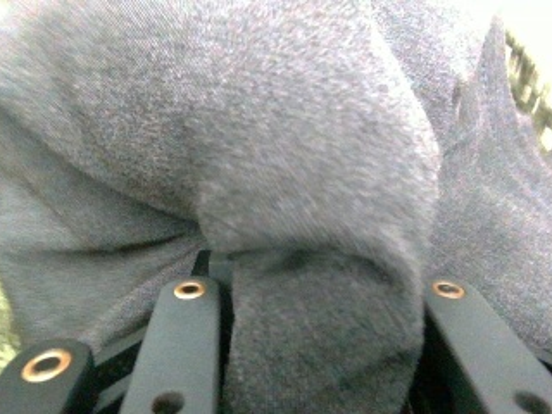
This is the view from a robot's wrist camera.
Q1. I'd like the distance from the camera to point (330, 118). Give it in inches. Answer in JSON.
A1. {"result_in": 2.6}

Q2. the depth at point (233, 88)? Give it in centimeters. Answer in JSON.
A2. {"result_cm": 6.8}

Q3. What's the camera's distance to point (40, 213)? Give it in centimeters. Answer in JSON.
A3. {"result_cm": 8.8}

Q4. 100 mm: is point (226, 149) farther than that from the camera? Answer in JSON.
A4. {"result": false}

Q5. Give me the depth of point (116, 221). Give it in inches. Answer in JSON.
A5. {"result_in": 3.4}

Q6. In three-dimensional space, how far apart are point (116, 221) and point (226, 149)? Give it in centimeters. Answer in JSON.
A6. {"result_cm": 3.7}

